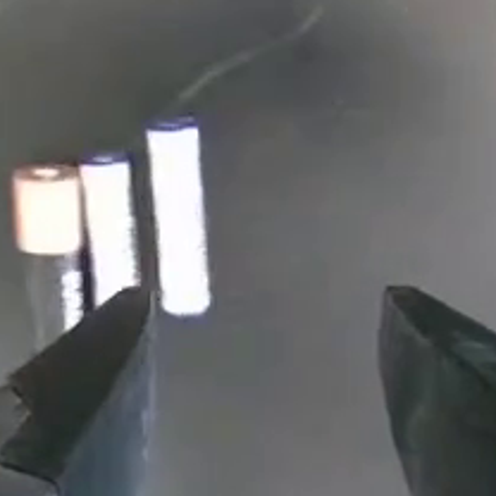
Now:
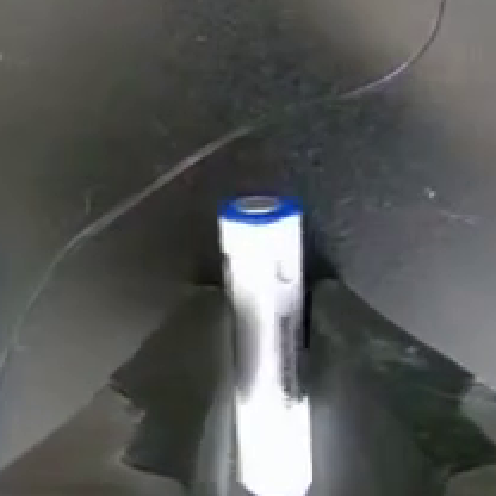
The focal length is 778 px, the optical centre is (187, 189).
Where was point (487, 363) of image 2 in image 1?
[365, 226]
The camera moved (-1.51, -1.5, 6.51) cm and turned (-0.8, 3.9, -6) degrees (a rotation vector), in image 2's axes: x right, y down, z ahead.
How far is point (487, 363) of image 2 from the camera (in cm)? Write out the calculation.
Same point in image 1: (365, 226)
Lens distortion: small
Corrected for the turn = (365, 226) rotated by (0.8, -3.9, 6) degrees = (306, 230)
Disparity in x = 306 - 487 = -181 px
Pixels from centre = 306 - 187 = 119 px
Depth = (focal length × move right - pixels from centre × move ahead) / disparity = (778 × (-1.51) - 119 × 6.51) / (-181) = (-1174.78 - 774.69) / (-181) = -1949.47 / (-181) = 10.8 cm
